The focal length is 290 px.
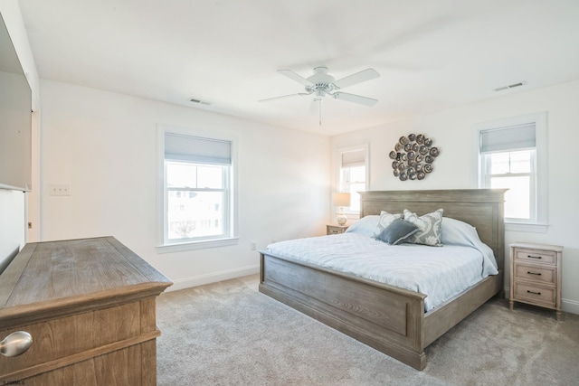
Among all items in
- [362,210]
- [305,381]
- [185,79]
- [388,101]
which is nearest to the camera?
[305,381]

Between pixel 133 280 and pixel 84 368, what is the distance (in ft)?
0.78

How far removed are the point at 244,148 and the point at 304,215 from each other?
1.65m

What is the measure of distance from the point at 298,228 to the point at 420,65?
3262 mm

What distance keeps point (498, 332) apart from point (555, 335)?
443mm

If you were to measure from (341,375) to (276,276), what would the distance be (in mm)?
1547

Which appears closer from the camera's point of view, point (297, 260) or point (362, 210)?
point (297, 260)

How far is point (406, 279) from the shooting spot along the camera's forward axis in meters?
2.22

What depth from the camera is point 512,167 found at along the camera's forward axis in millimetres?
3541

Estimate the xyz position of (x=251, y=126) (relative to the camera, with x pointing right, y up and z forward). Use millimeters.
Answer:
(-599, 1043, 4566)

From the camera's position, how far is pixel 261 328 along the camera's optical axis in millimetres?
2689

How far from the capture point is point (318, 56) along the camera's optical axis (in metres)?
2.48

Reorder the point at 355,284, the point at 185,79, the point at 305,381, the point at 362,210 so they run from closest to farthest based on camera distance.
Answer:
the point at 305,381 → the point at 355,284 → the point at 185,79 → the point at 362,210

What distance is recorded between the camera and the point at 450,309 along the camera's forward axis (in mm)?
2432

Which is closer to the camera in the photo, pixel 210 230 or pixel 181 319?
pixel 181 319

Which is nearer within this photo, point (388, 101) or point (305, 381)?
point (305, 381)

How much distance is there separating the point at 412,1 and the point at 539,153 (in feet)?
8.55

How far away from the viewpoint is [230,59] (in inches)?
101

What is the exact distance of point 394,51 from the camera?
7.88 feet

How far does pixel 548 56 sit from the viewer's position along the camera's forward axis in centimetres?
251

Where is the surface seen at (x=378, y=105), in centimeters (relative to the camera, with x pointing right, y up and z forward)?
(115, 114, 380)

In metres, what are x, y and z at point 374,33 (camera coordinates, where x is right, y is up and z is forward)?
(0.62, 1.17, 2.16)

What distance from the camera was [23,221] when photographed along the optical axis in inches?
79.7
